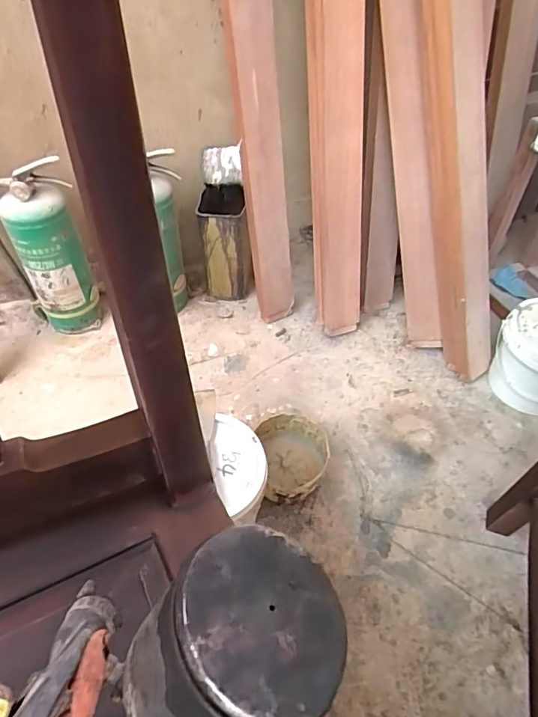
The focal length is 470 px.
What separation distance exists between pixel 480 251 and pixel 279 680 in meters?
0.879

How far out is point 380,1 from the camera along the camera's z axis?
0.800m

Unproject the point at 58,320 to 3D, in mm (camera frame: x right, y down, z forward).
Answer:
(-503, -90, 1113)

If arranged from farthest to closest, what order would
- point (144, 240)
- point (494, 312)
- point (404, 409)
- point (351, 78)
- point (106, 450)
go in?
point (494, 312) → point (404, 409) → point (351, 78) → point (106, 450) → point (144, 240)

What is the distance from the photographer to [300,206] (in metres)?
1.240

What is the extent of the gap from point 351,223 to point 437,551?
639mm

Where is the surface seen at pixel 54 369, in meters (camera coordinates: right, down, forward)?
(-0.493, 0.025, 1.073)

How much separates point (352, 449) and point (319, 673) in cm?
78.4

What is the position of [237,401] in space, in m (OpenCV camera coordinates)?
(-0.068, 0.094, 1.023)

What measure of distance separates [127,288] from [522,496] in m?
0.695

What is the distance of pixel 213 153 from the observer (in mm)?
1035

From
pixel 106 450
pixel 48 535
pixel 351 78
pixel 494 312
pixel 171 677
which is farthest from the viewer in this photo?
pixel 494 312

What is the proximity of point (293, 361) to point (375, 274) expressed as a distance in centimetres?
28.1

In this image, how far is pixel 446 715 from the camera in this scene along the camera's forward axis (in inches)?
26.75

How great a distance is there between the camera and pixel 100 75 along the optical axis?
21.7 centimetres

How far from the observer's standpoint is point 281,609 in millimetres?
190

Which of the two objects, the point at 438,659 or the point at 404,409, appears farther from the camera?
the point at 404,409

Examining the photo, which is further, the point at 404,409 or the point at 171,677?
the point at 404,409

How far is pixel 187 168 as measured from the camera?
1070 millimetres

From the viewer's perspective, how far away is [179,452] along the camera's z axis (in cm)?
37.6

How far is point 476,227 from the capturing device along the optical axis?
0.857 m

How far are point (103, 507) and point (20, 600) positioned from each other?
8.7cm

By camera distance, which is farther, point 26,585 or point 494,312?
point 494,312
